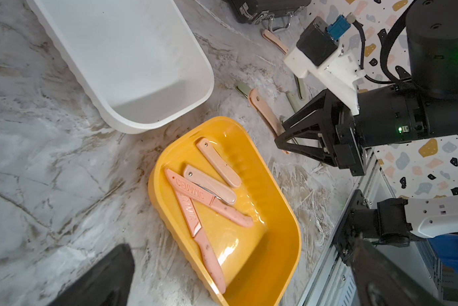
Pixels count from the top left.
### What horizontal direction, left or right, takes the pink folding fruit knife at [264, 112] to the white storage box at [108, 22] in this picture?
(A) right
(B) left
B

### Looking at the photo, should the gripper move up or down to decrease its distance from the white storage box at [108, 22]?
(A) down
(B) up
B

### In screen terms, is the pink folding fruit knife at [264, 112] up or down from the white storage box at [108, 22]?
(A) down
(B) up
A

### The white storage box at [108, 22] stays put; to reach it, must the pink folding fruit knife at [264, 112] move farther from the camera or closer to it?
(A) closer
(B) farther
A

